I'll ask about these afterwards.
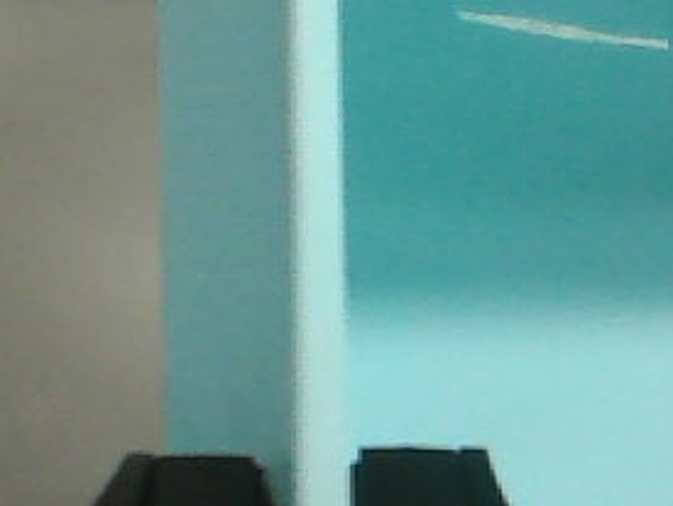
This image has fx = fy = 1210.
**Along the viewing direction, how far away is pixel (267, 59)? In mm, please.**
Looks like 111 millimetres.

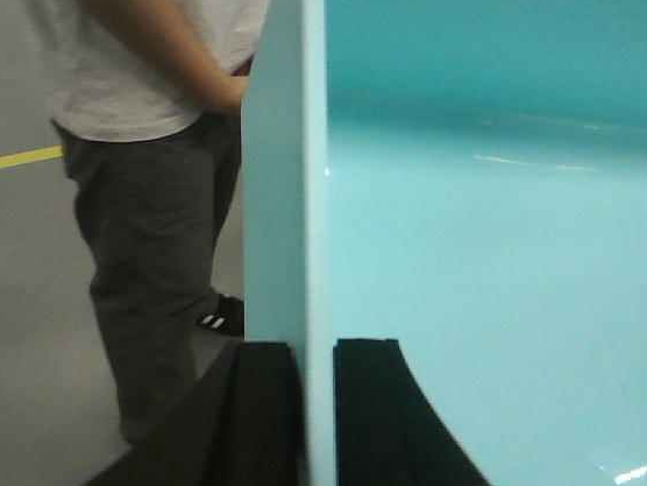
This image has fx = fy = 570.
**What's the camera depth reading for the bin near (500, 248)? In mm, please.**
It's roughly 237 millimetres from the lens.

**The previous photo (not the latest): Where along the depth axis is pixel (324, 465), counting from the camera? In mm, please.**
100 millimetres or so.

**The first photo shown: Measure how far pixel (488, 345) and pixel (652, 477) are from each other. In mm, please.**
~36 millimetres

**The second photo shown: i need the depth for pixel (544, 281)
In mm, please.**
It's 239 millimetres away.

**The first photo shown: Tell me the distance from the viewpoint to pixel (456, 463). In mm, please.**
Maybe 107 millimetres.

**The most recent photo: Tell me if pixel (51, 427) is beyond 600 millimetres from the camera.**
Yes.

